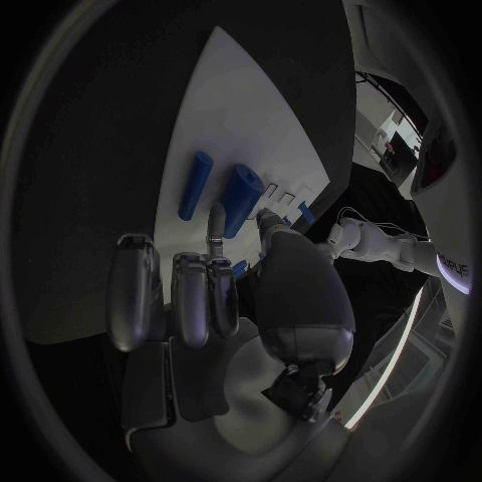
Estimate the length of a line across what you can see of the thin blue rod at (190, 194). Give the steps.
True size ≈ 4.9 cm
Opposite edges: (181, 219), (206, 154)
Apparent size = √((206 - 181)² + (219 - 154)²) = 70 px
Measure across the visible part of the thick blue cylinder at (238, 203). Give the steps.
True size ≈ 2.9 cm
Opposite edges: (222, 193), (250, 211)
Apparent size = √((250 - 222)² + (211 - 193)²) = 33 px
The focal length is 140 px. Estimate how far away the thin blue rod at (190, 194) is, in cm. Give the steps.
Depth = focal length · true size / apparent size = 140 · 4.9 / 70 = 9.8 cm
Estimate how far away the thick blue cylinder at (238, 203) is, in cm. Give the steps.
Depth = focal length · true size / apparent size = 140 · 2.9 / 33 = 12.3 cm
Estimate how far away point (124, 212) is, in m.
0.091
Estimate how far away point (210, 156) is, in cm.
10.0
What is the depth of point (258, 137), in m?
0.109
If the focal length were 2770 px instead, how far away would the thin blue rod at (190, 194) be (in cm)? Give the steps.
Depth = focal length · true size / apparent size = 2770 · 4.9 / 70 = 193.9 cm
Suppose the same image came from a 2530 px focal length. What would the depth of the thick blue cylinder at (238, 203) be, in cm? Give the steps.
Depth = focal length · true size / apparent size = 2530 · 2.9 / 33 = 222.3 cm
